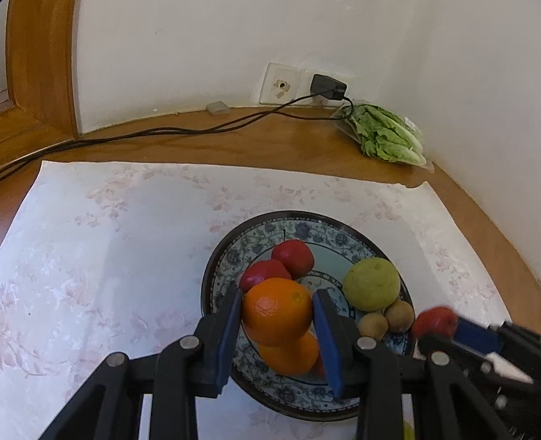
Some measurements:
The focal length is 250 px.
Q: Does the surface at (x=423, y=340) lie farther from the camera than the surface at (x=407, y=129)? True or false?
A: False
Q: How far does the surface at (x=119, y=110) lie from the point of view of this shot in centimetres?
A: It's about 30.4 cm away.
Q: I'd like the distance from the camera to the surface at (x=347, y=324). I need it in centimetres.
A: Somewhere near 8.8 cm.
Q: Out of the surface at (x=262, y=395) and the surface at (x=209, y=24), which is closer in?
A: Closer: the surface at (x=262, y=395)
